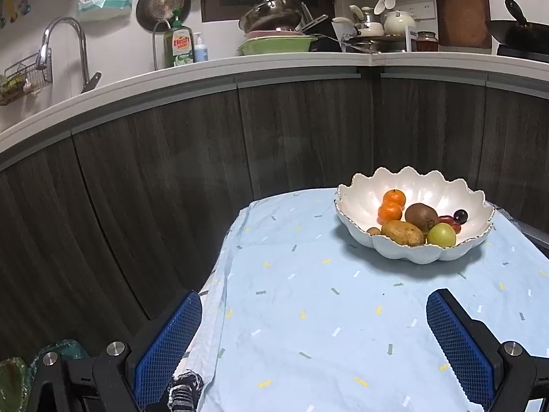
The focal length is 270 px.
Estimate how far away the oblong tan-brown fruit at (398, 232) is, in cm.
42.3
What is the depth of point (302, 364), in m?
0.260
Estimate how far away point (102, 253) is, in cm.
50.0
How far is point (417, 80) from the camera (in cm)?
65.3
